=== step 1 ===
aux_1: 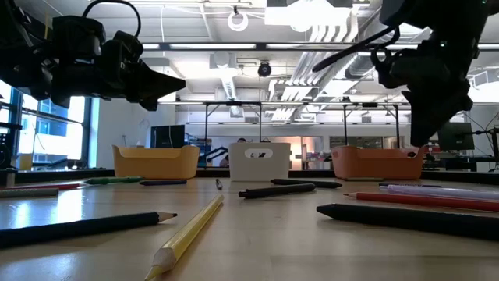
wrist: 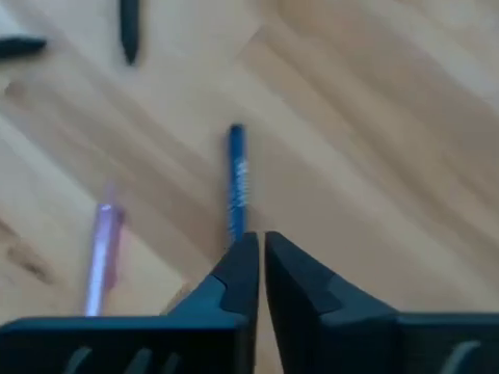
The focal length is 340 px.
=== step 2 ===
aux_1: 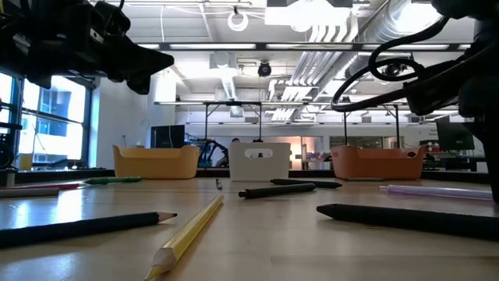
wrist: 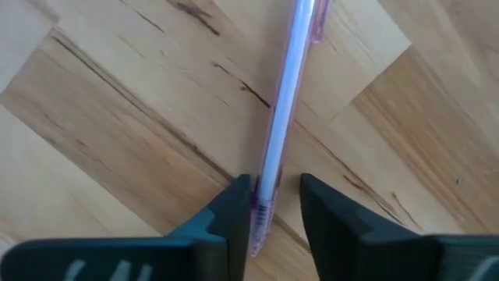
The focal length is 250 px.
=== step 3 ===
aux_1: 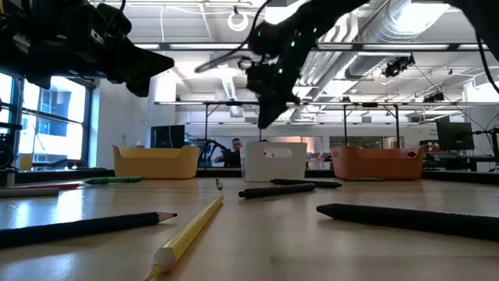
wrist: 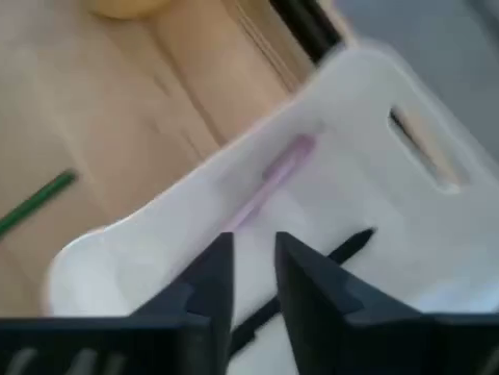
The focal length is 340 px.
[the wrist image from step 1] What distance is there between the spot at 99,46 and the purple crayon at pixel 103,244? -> ~107 mm
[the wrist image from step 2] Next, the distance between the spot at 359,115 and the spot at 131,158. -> Approximately 91 mm.
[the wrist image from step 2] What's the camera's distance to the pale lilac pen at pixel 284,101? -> Around 92 mm.
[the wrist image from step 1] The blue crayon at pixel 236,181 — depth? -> It's about 172 mm away.
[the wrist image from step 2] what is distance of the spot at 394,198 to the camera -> About 106 mm.
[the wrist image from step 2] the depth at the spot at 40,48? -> Approximately 90 mm.
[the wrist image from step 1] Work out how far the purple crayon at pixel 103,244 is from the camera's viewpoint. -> The camera is 175 mm from the purple crayon at pixel 103,244.
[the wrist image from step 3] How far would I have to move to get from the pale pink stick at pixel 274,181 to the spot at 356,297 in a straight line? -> About 167 mm.
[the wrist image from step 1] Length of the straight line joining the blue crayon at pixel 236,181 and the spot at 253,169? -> roughly 10 mm
